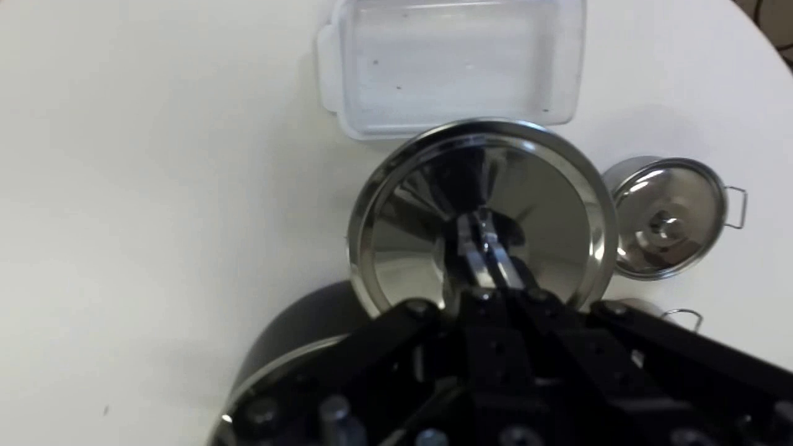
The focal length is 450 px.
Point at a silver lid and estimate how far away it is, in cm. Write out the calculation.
Pixel: (497, 165)
Edge pixels: (350, 220), (613, 209)
Size in the image = sqrt((613 - 350)^2 + (220 - 209)^2) = 263 px
Real size: about 10.2 cm
Depth = focal length * real size / size in the image = 450 * 10.2 / 263 = 17.5 cm
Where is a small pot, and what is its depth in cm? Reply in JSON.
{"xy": [667, 189], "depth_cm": 33.3}
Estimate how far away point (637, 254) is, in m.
0.358
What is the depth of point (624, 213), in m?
0.342
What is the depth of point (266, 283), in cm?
39.2
